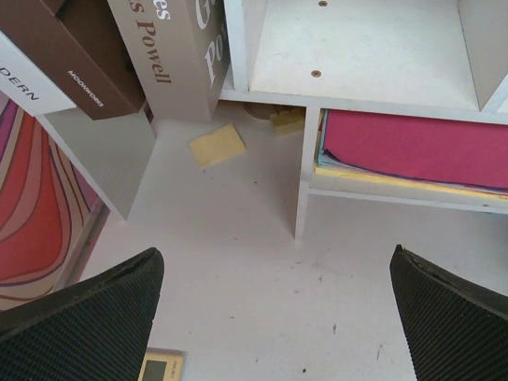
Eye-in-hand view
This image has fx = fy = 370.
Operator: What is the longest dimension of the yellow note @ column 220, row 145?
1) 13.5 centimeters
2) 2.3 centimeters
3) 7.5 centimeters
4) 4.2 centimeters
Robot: 3)
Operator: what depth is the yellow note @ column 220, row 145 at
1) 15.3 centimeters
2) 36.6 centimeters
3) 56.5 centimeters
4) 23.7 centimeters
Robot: 3)
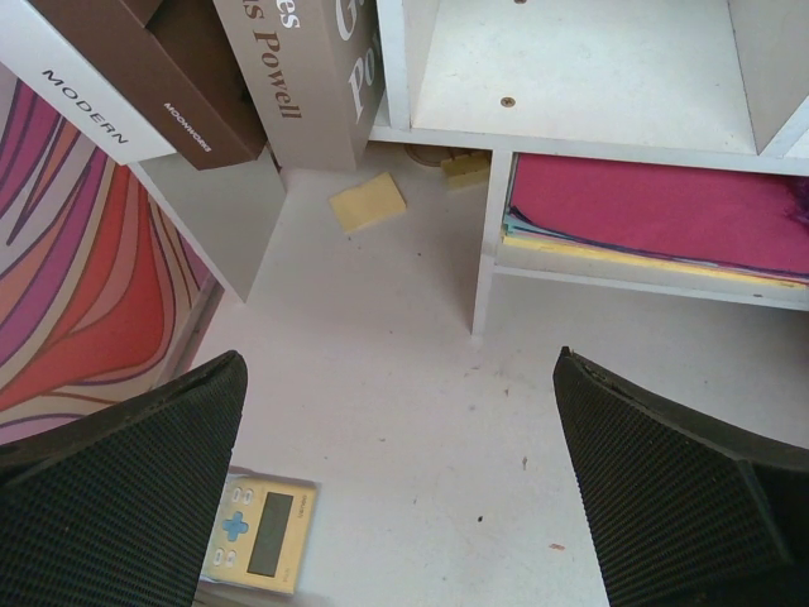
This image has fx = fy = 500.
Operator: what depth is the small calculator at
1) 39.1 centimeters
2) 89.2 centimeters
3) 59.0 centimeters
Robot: 1)
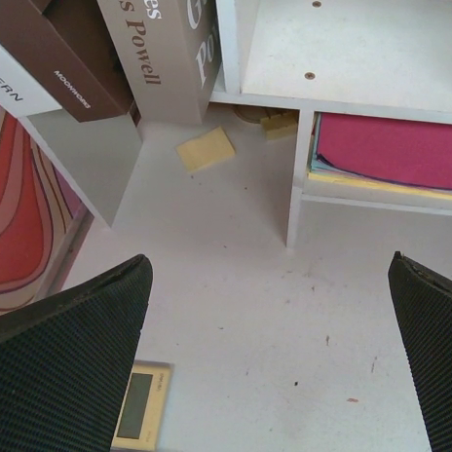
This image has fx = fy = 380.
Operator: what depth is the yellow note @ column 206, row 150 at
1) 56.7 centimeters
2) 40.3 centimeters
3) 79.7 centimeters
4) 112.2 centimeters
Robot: 1)
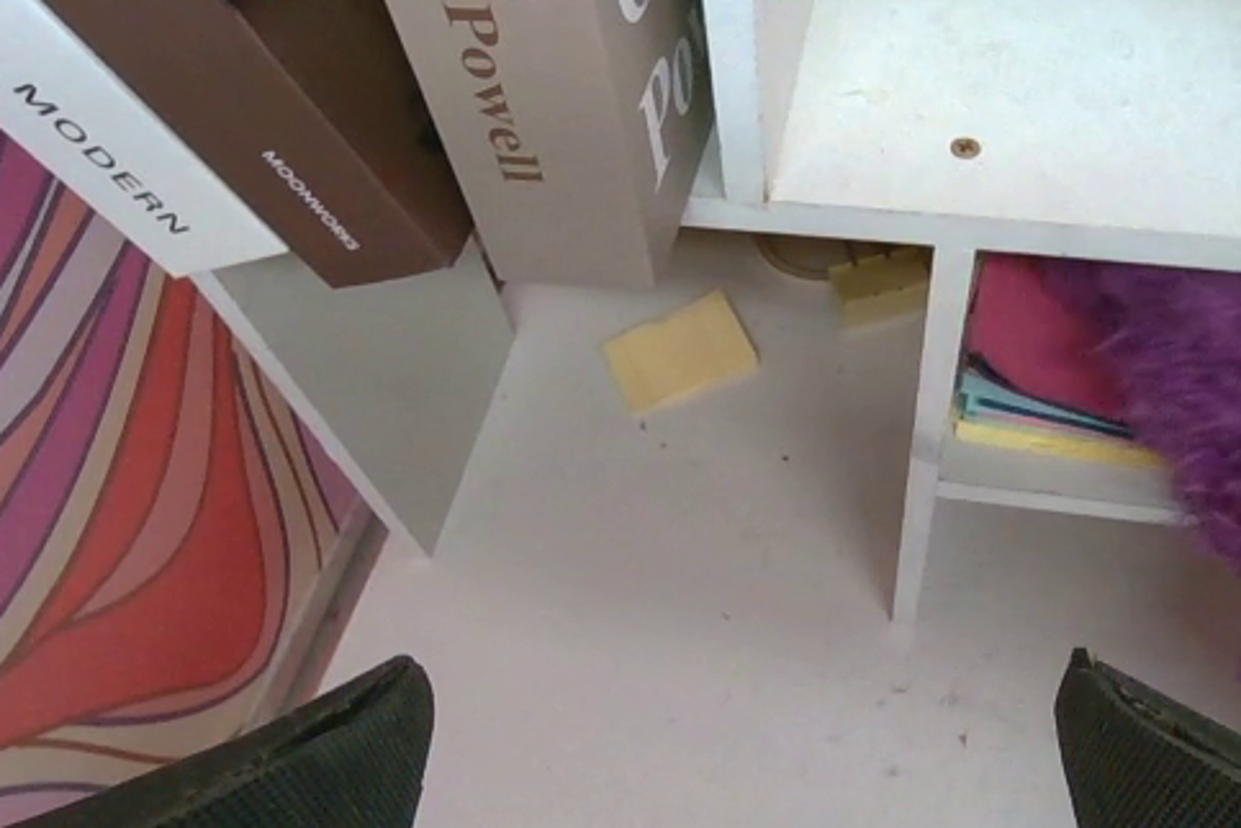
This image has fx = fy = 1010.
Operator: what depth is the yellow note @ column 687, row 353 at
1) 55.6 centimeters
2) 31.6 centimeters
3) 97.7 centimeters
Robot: 1)
